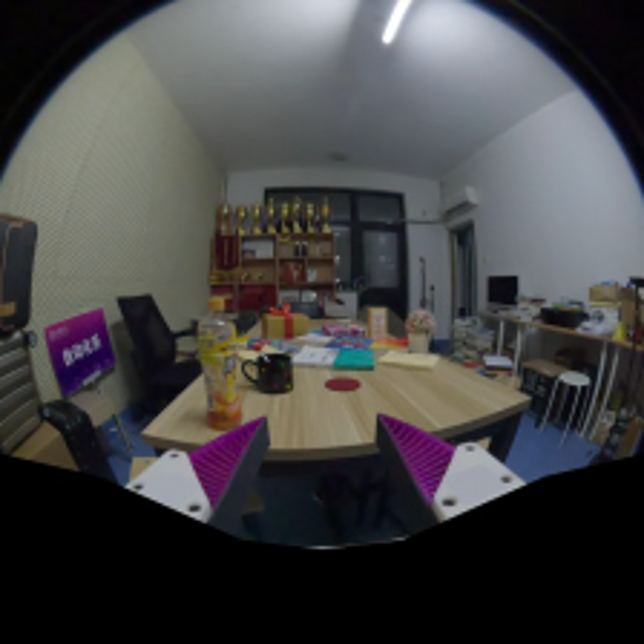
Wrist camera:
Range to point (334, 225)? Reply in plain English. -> In camera coordinates, point (334, 225) has a depth of 378.6 cm.
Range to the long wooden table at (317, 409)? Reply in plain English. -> In camera coordinates, the long wooden table at (317, 409) has a depth of 47.8 cm.
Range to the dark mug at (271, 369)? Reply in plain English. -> In camera coordinates, the dark mug at (271, 369) has a depth of 54.5 cm.
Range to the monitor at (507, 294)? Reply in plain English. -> In camera coordinates, the monitor at (507, 294) has a depth of 235.9 cm.
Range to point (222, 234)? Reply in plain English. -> In camera coordinates, point (222, 234) has a depth of 341.4 cm.
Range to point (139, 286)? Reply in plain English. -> In camera coordinates, point (139, 286) has a depth of 168.8 cm.
